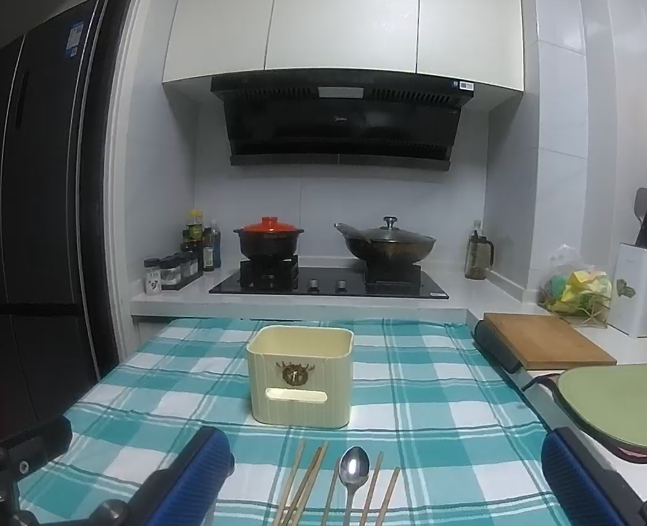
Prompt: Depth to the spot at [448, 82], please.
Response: Roughly 43.9 inches from the viewpoint.

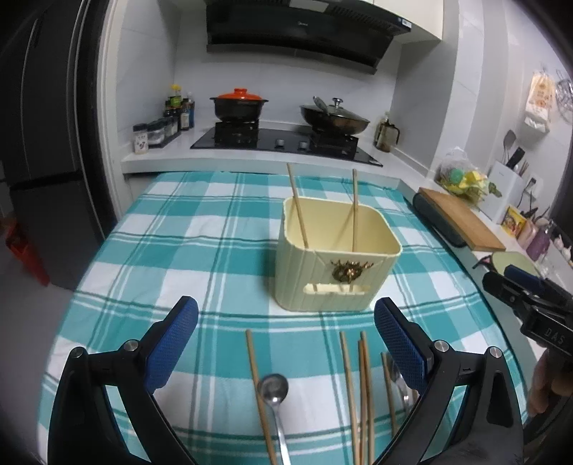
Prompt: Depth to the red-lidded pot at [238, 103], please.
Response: Roughly 29.1 inches from the viewpoint.

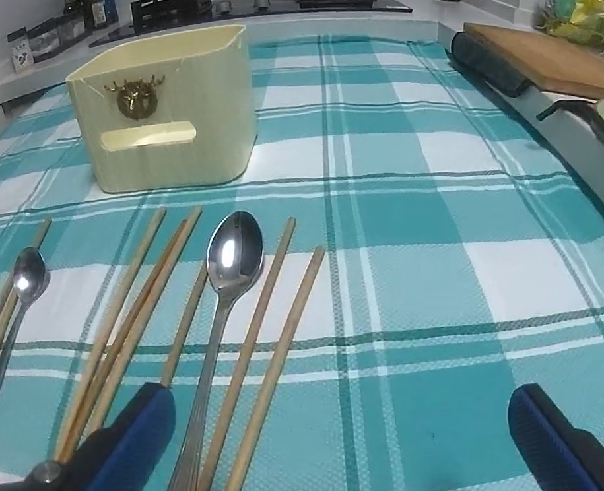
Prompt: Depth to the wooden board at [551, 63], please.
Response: Roughly 16.3 inches from the viewpoint.

